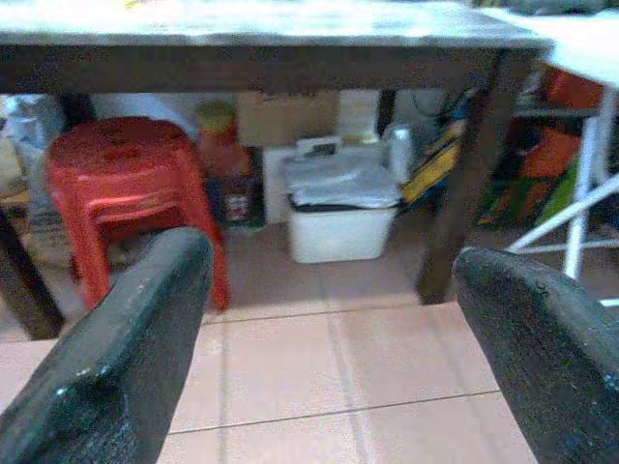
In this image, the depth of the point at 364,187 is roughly 1045 mm.
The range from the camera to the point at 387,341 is 961 mm.
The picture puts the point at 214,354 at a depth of 912 mm.
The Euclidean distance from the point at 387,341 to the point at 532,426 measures 927 mm.
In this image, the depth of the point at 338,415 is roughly 822 mm.
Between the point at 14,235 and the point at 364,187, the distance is 793 mm.
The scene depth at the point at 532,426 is 75 mm.
